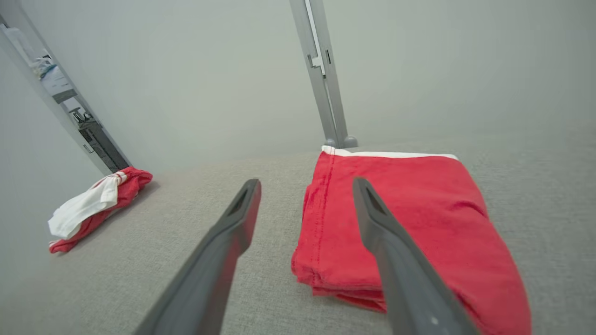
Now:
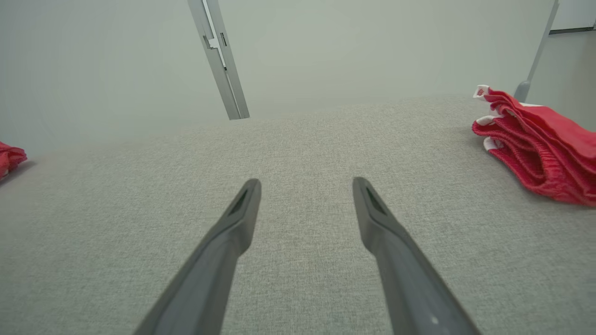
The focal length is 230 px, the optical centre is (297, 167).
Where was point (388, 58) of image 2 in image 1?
[540, 64]
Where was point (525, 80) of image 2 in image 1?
out of view
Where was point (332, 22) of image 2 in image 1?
[463, 25]
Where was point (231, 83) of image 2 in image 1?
[332, 101]
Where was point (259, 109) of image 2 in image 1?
[359, 128]
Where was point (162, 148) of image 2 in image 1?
[274, 187]
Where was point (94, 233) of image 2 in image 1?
hidden
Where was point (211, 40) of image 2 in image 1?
[315, 58]
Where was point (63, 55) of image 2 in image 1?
[182, 81]
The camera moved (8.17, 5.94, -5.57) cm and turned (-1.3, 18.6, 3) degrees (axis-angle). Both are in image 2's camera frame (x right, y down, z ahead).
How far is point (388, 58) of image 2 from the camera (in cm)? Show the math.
In image 1: (540, 64)
Lens distortion: too large to triangulate
Estimated depth ≈ 69.3 cm
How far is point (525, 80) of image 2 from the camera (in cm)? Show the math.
In image 1: out of view, so can't triangulate
Estimated depth ≈ 73.6 cm
